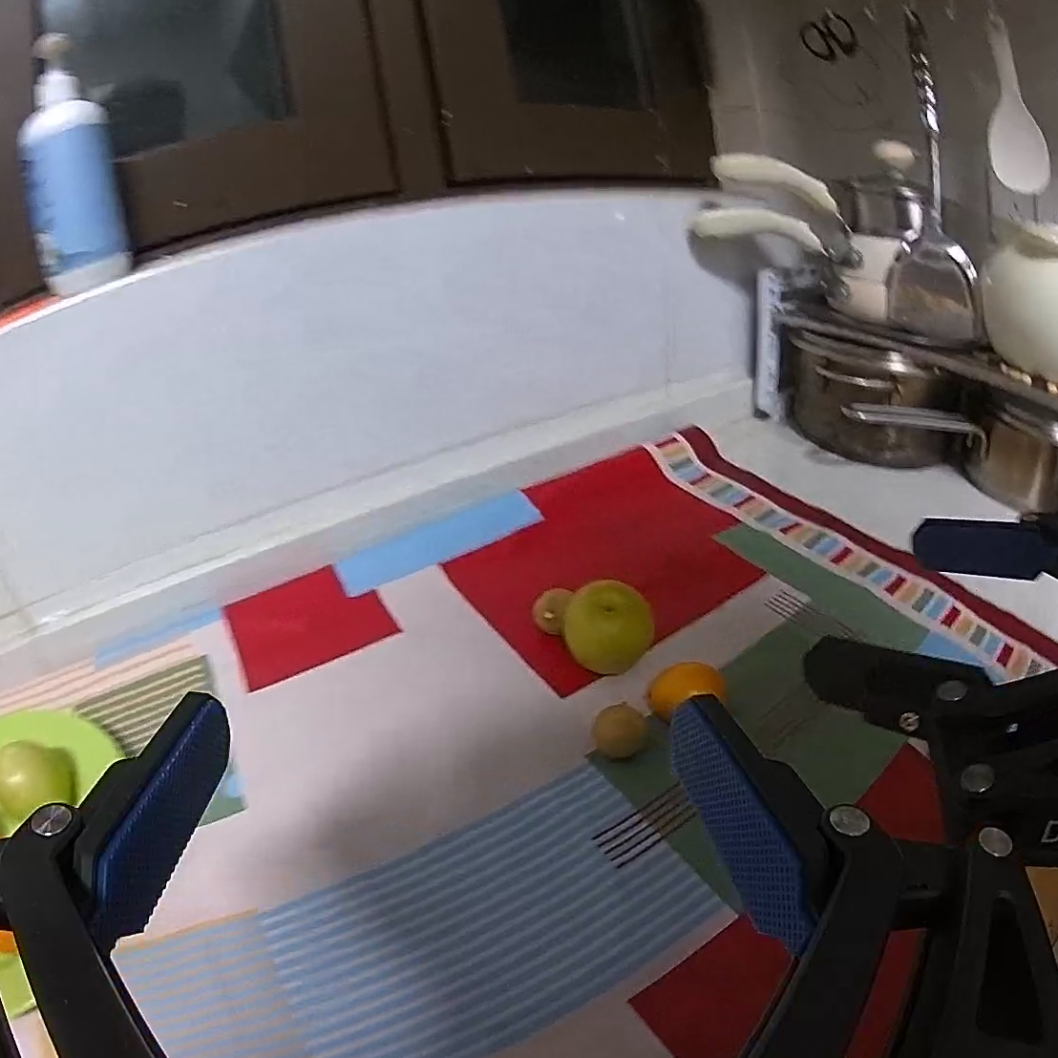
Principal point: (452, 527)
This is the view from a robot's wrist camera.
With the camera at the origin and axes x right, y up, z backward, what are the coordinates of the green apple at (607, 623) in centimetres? (8.0, -4.4, -28.9)
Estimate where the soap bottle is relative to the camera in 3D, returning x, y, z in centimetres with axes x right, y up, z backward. (-23.7, 24.3, -24.3)
